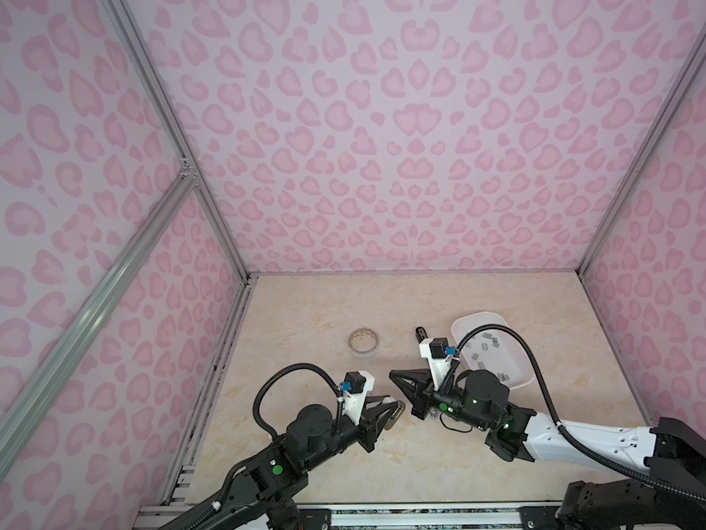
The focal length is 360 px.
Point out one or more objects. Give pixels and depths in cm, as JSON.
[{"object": "clear tape roll", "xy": [364, 340], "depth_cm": 105.5}]
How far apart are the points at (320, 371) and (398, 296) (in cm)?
60.6
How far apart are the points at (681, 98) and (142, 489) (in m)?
1.501
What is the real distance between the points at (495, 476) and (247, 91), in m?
1.066
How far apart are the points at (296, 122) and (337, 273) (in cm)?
50.9
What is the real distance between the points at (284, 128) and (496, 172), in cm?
57.5
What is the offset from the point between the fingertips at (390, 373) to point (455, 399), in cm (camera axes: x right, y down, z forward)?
11.9, 3.2, -7.6
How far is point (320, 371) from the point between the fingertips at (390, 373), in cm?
17.2
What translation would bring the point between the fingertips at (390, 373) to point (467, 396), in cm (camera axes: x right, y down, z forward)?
12.9, 1.3, -13.2
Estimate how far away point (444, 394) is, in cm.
62.9
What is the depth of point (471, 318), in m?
1.033
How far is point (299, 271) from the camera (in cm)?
126.7
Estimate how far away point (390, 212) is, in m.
1.089
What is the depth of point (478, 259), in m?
1.236
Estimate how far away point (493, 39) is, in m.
0.769
